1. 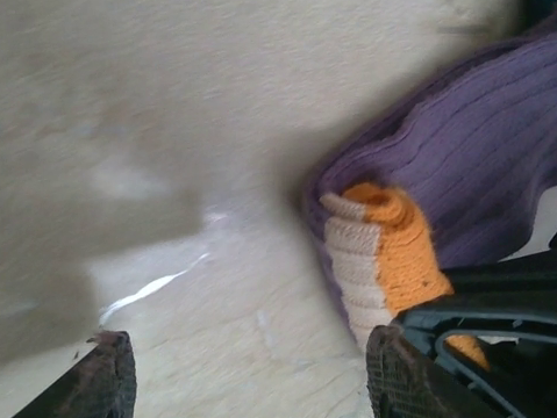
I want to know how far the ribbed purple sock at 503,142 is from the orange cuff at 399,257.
0.072 m.
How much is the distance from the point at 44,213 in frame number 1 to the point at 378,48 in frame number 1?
0.093 m.
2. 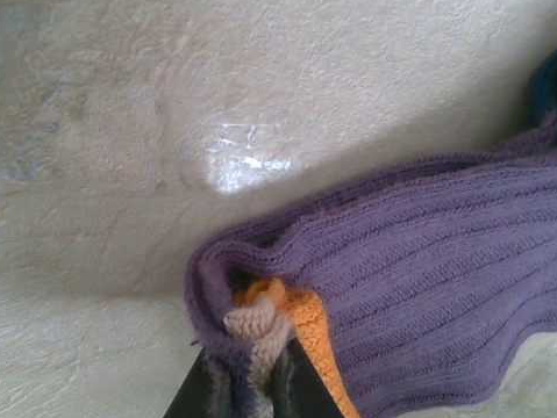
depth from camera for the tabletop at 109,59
0.077 m.
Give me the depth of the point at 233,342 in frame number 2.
0.076 m.
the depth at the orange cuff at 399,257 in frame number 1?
0.114 m.
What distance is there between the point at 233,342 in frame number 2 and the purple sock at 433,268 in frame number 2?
0.062 m.
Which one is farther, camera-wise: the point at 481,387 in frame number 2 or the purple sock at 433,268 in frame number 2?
The point at 481,387 in frame number 2.
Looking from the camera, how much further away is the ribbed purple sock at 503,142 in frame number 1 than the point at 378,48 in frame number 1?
0.034 m.
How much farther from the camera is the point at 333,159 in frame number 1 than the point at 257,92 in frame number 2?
0.035 m.
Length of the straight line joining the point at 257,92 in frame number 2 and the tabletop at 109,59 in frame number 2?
0.029 m.
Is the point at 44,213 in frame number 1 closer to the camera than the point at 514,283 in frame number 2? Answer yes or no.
Yes.
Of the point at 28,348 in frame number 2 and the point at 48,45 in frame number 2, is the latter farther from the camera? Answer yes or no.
No.
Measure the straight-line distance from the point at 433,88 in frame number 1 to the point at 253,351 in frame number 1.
0.094 m.
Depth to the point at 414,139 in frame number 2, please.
0.109 m.
